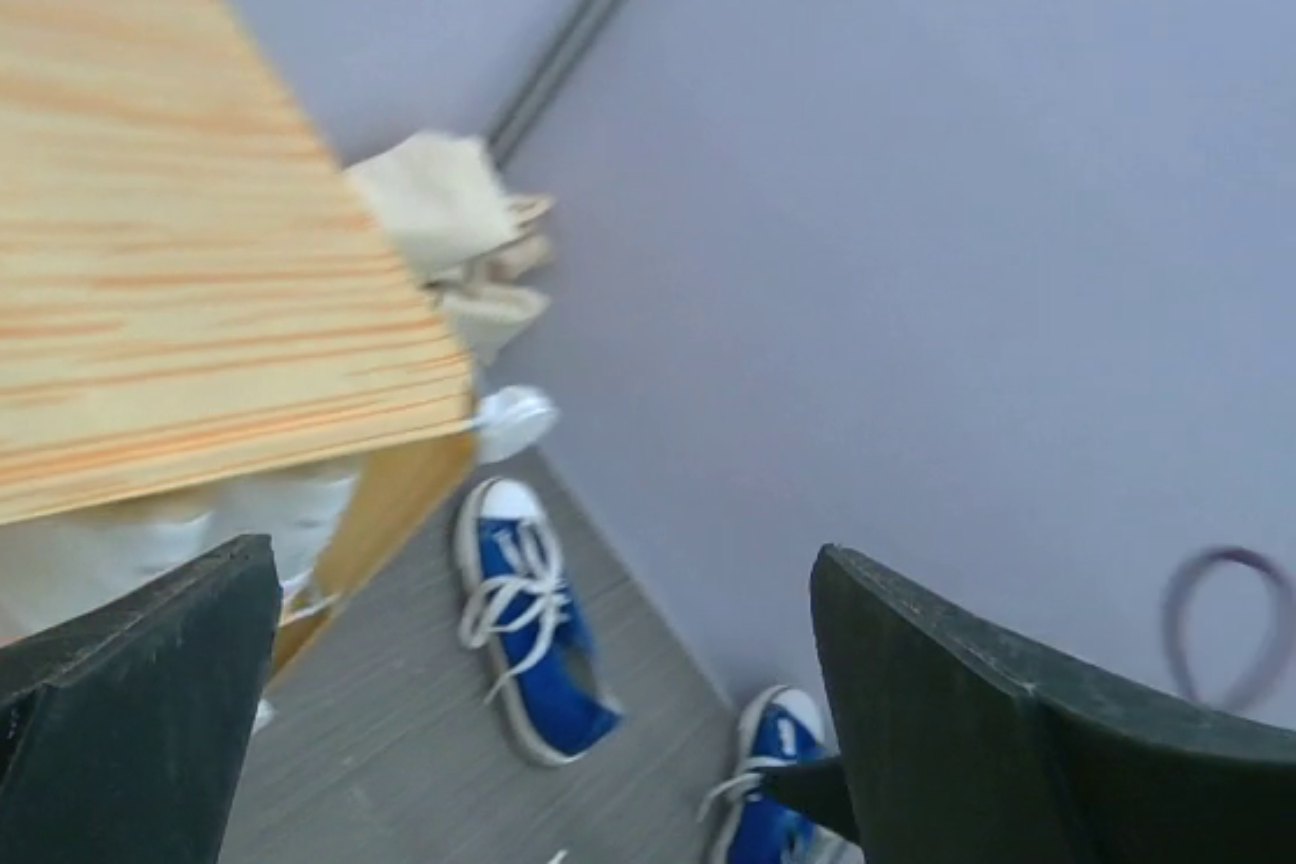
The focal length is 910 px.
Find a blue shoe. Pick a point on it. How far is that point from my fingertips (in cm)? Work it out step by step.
Where the fingertips would meet: pixel (541, 558), depth: about 14.9 cm
Blue shoe: pixel (521, 614), depth: about 71.0 cm
Ahead = object depth - fingertip depth = 71.0 - 14.9 = 56.1 cm
Right of the fingertips: about -2.4 cm
Down from the fingertips: about 10.8 cm
Total distance = sqrt(ahead^2 + right^2 + down^2) = sqrt(56.1^2 + (-2.4)^2 + 10.8^2) = 57.2 cm
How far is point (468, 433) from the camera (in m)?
0.366
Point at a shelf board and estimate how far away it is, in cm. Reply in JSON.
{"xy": [103, 277], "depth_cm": 29.6}
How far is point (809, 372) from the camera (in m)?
0.812
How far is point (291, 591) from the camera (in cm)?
43.1
